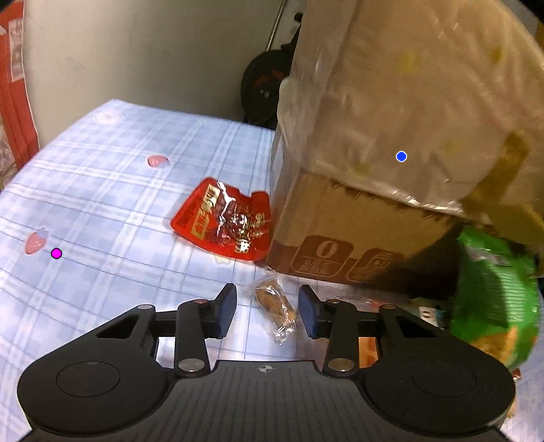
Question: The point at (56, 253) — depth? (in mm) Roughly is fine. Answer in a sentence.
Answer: The image puts the point at (56, 253) at a depth of 157 millimeters.

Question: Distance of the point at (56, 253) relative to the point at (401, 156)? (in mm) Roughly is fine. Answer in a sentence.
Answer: Measured in 3D, the distance from the point at (401, 156) to the point at (56, 253) is 253 millimeters.

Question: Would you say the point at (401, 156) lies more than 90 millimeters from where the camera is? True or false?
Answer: true

